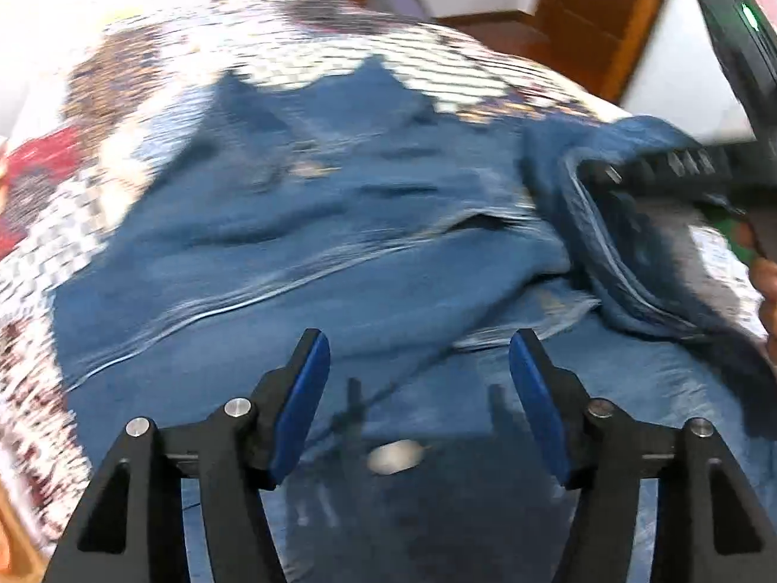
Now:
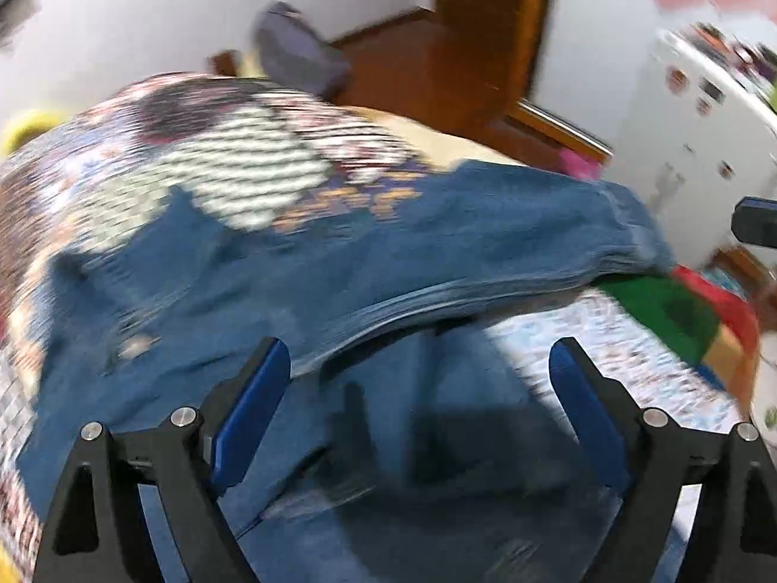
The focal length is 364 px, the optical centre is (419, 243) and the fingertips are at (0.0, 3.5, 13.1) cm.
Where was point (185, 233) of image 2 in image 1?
[378, 90]
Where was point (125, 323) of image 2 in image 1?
[301, 145]
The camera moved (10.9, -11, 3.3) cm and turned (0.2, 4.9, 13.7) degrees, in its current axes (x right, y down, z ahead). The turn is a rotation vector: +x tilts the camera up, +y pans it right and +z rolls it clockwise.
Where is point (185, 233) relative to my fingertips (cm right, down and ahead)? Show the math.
Same point in image 1: (378, 90)
Lens distortion: too large to triangulate
Depth ≈ 26.1 cm
Right of the camera ≈ -19.8 cm
Down from the camera ≈ -0.8 cm
From the fingertips = (right, down, depth) - fingertips = (-19.8, -0.8, 26.1) - (0.0, 3.5, 13.1) = (-19.8, -4.3, 13.0) cm
Between the fingers? no
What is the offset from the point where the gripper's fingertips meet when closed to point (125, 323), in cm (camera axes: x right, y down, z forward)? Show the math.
Same point in image 1: (301, 145)
Lens distortion: too large to triangulate
Depth ≈ 21.3 cm
Right of the camera ≈ -23.4 cm
Down from the camera ≈ 6.4 cm
From the fingertips = (right, down, depth) - fingertips = (-23.4, 6.4, 21.3) - (0.0, 3.5, 13.1) = (-23.4, 2.9, 8.2) cm
Between the fingers? no
